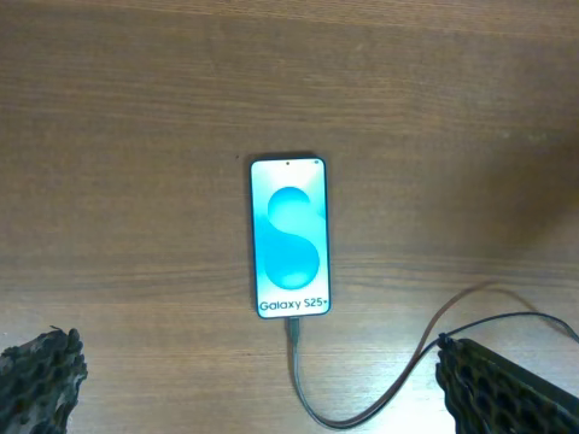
**Question:** I need the width of the phone.
[A] 0.07 m
[B] 0.01 m
[C] 0.02 m
[D] 0.03 m
**Answer:** [A]

**Question:** What's the biggest dimension of the phone?
[A] 0.16 m
[B] 0.07 m
[C] 0.34 m
**Answer:** [A]

**Question:** Tell me how far into the scene the phone sits, measured from the camera.
[A] 0.39 m
[B] 0.18 m
**Answer:** [A]

